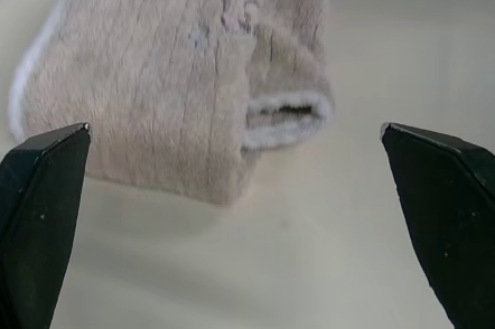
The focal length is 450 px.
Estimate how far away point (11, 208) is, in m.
0.07
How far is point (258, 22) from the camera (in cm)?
21.8
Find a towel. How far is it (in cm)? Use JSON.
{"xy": [193, 71], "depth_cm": 20.1}
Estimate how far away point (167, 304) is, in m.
0.18
